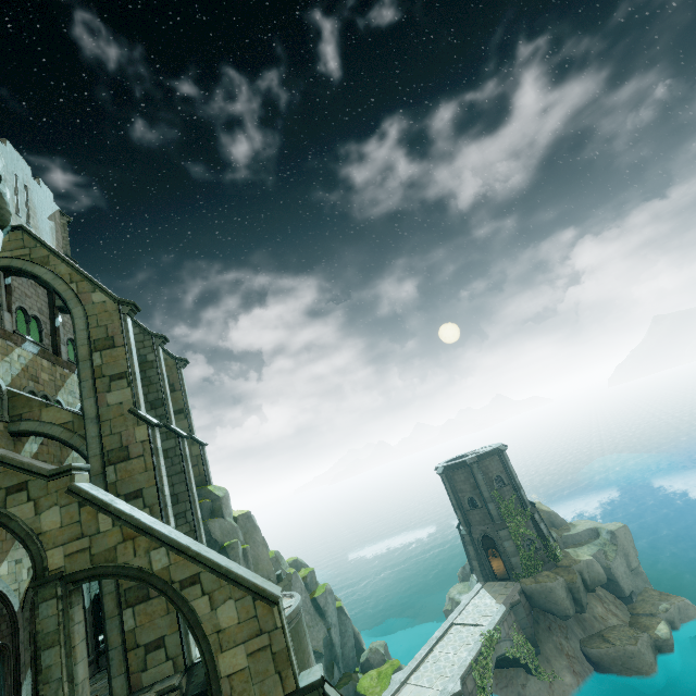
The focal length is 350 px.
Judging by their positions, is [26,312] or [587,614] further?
[587,614]

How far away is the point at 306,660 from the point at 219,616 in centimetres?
757

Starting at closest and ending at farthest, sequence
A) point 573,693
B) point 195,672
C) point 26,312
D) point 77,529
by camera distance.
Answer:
1. point 77,529
2. point 195,672
3. point 26,312
4. point 573,693

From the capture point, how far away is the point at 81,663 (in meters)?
9.45

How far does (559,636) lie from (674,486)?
59.1m

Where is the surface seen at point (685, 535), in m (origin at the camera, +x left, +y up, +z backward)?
(-48.39, -26.89, -49.88)

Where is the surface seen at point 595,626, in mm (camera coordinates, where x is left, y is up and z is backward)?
(-17907, -20189, -25188)

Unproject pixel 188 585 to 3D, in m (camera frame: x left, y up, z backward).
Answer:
(4.65, -6.94, -10.16)

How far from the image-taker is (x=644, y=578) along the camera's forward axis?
28.9 m

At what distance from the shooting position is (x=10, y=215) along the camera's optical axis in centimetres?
1316

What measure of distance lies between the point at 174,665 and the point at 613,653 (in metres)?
27.0

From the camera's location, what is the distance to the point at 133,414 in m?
15.5

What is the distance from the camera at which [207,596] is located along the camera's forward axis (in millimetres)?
10125

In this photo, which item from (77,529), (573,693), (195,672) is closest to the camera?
(77,529)

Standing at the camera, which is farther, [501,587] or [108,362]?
[501,587]

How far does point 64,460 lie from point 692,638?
44.0 meters

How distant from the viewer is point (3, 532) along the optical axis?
43.2 feet

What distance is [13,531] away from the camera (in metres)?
10.1

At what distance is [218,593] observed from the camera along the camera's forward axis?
33.4 ft

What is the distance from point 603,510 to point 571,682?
60.4 metres

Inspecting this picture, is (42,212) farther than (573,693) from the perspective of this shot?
Yes

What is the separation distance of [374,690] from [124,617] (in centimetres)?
1777

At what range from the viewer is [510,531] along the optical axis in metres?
29.2
